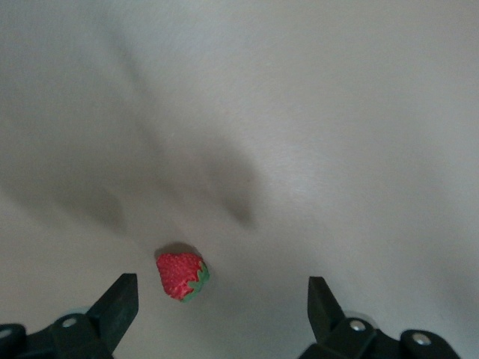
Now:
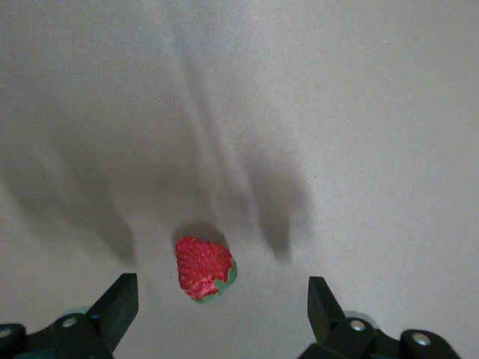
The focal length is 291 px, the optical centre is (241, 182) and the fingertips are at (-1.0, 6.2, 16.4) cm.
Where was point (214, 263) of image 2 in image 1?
[185, 269]
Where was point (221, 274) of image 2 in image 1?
[192, 276]
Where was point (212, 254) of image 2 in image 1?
[183, 263]
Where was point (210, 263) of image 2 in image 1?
[182, 270]
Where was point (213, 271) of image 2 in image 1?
[185, 276]
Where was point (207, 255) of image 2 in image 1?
[179, 265]
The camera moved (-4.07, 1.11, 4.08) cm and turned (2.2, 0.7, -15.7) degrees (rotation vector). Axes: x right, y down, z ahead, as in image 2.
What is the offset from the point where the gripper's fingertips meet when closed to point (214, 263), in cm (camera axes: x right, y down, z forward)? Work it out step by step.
Same point in image 1: (185, 269)
Lens distortion: small
Corrected for the turn = (185, 269) rotated by (-2.2, -0.7, 15.7) degrees = (157, 262)
Shift in x = 157 - 214 = -57 px
Pixels from centre = 157 - 241 = -84 px
Depth = (focal length * move right - pixels from centre * move ahead) / shift = (291 * (-4.07) - (-84) * 4.08) / (-57) = (-1184.37 - (-342.72)) / (-57) = -841.65 / (-57) = 14.8 cm
Right of the camera = (x - centre x) * depth / focal length = (214 - 241) * 14.8 / 291 = -1.4 cm
Down from the camera = (y - centre y) * depth / focal length = (263 - 182) * 14.8 / 291 = 4.1 cm
From the fingertips = (right, down, depth) - fingertips = (-1.4, 4.1, 14.8) - (-1.0, 6.2, 16.4) = (-0.4, -2.1, -1.6) cm
Between the fingers? no
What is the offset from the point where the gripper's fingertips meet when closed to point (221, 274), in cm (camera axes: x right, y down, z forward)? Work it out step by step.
Same point in image 1: (192, 276)
Lens distortion: small
Corrected for the turn = (192, 276) rotated by (-2.2, -0.7, 15.7) degrees = (162, 271)
Shift in x = 162 - 221 = -59 px
Pixels from centre = 162 - 241 = -79 px
Depth = (focal length * move right - pixels from centre * move ahead) / shift = (291 * (-4.07) - (-79) * 4.08) / (-59) = (-1184.37 - (-322.32)) / (-59) = -862.05 / (-59) = 14.6 cm
Right of the camera = (x - centre x) * depth / focal length = (221 - 241) * 14.6 / 291 = -1.0 cm
Down from the camera = (y - centre y) * depth / focal length = (274 - 182) * 14.6 / 291 = 4.6 cm
From the fingertips = (right, down, depth) - fingertips = (-1.0, 4.6, 14.6) - (-1.0, 6.2, 16.4) = (0.0, -1.6, -1.8) cm
Between the fingers? maybe
